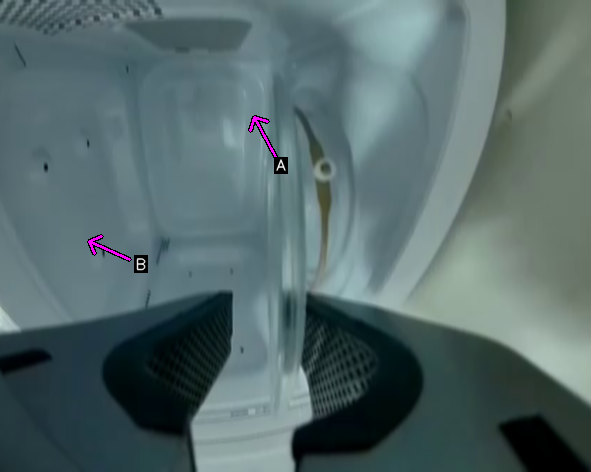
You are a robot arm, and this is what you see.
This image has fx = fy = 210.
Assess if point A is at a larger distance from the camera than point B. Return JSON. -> {"value": true}
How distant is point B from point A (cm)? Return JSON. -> {"value_cm": 25.6}
